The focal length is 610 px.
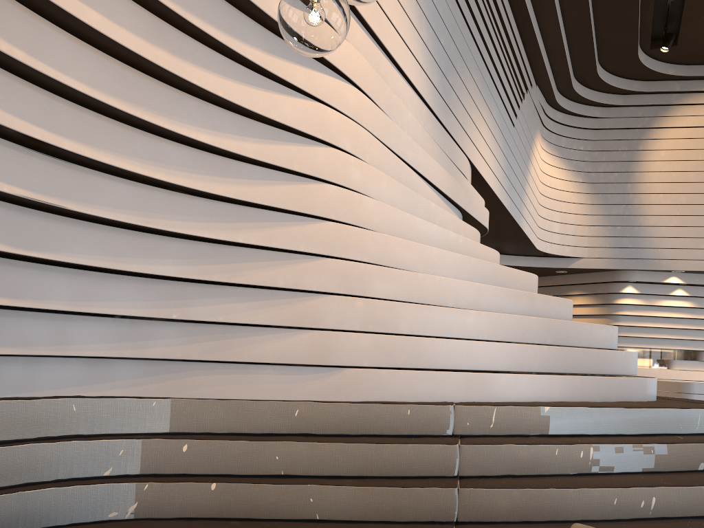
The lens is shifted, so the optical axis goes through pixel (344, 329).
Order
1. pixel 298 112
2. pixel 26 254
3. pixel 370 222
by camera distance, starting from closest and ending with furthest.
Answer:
pixel 26 254, pixel 298 112, pixel 370 222

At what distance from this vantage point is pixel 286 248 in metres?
2.85

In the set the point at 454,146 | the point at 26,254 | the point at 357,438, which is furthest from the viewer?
the point at 454,146

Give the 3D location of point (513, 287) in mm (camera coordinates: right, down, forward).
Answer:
(1188, -299, 4261)

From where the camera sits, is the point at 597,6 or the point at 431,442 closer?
the point at 431,442

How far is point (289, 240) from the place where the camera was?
2863 millimetres

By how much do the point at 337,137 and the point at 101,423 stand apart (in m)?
1.73

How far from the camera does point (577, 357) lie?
13.1 ft

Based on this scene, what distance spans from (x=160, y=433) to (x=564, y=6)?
753 cm

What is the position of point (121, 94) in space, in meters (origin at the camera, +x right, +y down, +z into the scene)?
(-0.80, -0.84, 2.17)

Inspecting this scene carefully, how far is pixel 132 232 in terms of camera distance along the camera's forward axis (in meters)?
2.50

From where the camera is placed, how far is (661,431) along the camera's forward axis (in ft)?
12.2

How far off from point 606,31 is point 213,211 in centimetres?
805

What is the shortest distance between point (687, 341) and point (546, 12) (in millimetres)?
6295

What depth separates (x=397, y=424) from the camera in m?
3.09

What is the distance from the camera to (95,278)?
2477mm

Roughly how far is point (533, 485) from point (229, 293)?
68.2 inches

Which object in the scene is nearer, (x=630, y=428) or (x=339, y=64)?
(x=339, y=64)

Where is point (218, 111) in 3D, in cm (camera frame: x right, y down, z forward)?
(-53, -91, 253)

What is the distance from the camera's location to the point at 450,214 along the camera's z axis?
13.9ft

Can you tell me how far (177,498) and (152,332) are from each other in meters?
0.74

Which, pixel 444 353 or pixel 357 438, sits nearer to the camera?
pixel 357 438

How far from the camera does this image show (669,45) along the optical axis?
8748 millimetres
